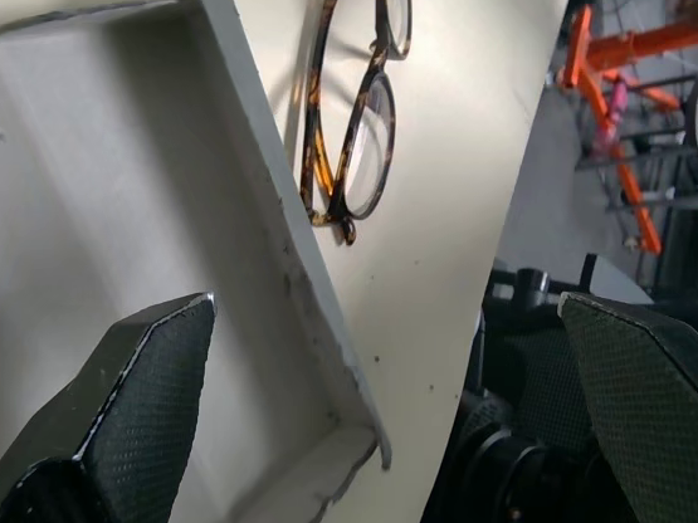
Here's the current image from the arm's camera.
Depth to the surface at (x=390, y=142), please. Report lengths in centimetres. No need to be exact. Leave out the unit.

21

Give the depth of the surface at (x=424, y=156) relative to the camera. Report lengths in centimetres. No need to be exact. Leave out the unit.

22

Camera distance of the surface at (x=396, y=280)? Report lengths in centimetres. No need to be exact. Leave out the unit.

21

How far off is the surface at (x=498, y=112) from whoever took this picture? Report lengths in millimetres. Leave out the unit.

271

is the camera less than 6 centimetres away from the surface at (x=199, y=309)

no

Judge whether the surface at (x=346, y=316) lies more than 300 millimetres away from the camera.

no

